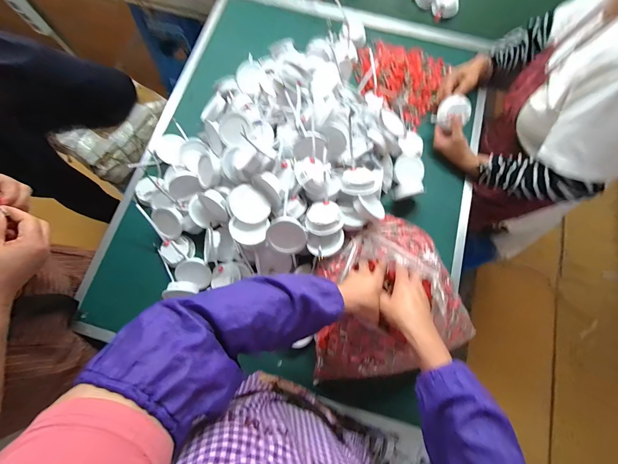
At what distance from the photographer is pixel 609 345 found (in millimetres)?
1359

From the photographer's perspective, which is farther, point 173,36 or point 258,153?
point 173,36

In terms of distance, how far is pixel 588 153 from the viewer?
1.608 feet

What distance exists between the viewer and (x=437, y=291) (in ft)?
1.376

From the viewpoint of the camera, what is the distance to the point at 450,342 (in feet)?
1.594

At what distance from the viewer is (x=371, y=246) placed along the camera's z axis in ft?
1.688

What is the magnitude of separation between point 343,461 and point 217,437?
0.156 m

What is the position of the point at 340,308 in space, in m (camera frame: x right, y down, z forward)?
(0.042, 0.102, 0.359)

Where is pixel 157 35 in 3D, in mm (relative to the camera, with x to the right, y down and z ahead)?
(-701, -908, 1249)

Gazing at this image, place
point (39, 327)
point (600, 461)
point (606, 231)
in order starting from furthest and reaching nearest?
point (606, 231)
point (600, 461)
point (39, 327)

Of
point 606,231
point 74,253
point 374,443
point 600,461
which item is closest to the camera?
point 74,253

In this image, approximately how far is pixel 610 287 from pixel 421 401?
1.810 metres

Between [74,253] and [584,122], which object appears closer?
[584,122]

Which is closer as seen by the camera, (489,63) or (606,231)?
(489,63)

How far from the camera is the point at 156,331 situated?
23.6 centimetres

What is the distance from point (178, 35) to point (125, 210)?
44.54 inches

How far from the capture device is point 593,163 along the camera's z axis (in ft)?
1.626

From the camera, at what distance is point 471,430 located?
0.295 m

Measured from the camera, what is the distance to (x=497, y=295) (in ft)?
4.720

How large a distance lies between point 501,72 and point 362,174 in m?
0.521

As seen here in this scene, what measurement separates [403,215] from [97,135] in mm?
1085

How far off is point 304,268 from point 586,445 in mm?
1804

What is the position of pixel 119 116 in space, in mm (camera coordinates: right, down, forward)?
(-729, -444, 1037)
